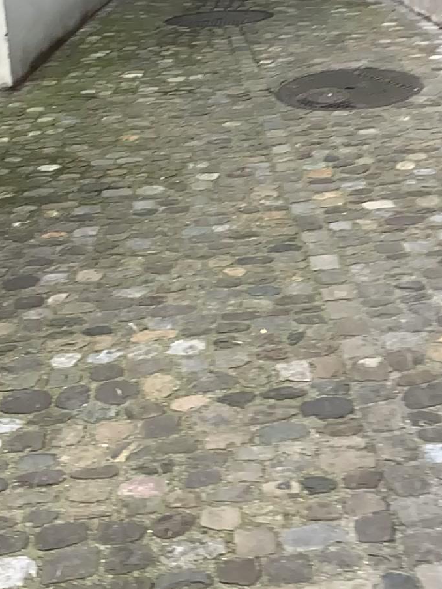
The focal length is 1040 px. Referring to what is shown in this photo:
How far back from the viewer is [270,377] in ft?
8.70

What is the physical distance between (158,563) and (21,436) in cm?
57

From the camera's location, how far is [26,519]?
2.23 metres

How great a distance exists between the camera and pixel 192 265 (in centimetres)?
328

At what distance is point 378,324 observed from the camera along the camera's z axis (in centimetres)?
284

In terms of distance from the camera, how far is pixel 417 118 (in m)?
4.40

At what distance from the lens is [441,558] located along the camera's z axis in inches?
80.0

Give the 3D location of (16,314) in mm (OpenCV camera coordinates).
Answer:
(-587, 53, 3079)

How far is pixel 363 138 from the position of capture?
13.9 feet

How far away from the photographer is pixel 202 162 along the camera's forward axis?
414cm

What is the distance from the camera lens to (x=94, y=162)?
4242 millimetres

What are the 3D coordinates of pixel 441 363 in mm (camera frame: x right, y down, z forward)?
(557, 173, 2634)

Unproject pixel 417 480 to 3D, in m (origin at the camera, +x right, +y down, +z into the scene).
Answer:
(0.42, 0.39, 2.24)
